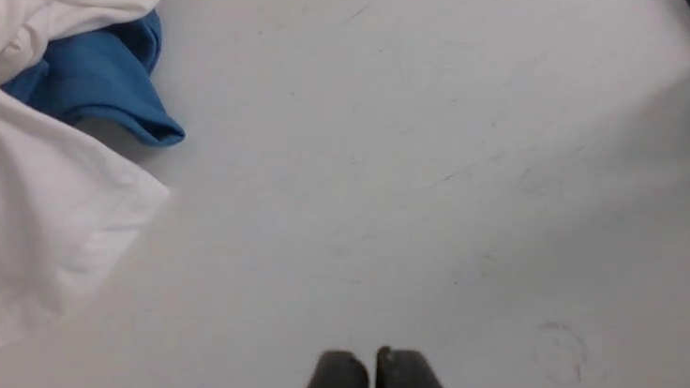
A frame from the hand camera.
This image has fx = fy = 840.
pixel (x=276, y=110) observed depth - 359 millimeters
3D distance between pixel (x=76, y=183) and pixel (x=36, y=285) - 51 millimeters
pixel (x=105, y=324) ↔ pixel (x=276, y=110) distance - 116 millimeters
pixel (x=643, y=245) to pixel (x=610, y=193) dist - 23 millimeters
pixel (x=76, y=183) camera range - 334 millimeters
lens-to-pixel (x=643, y=245) distance - 324 millimeters
pixel (x=610, y=193) range from camera - 329 millimeters
